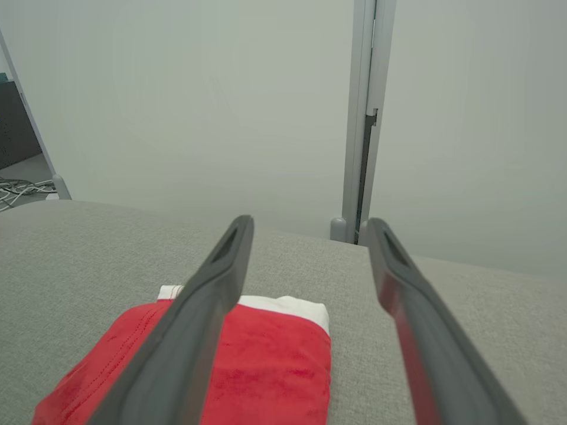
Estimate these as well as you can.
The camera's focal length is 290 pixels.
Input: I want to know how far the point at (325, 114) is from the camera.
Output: ~57.7 cm.
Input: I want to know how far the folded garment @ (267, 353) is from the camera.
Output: ~20.6 cm.
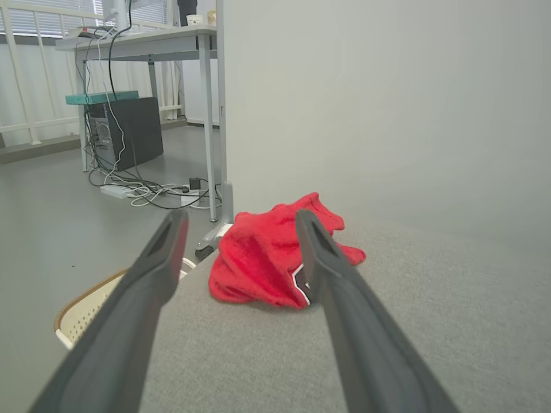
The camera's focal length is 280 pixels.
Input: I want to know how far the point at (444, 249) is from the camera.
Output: ~42.7 cm.
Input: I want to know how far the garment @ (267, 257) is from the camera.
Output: ~30.7 cm.
